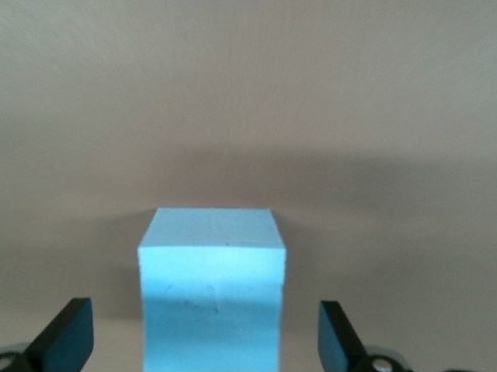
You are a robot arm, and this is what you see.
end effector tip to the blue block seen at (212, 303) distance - 0.3 cm
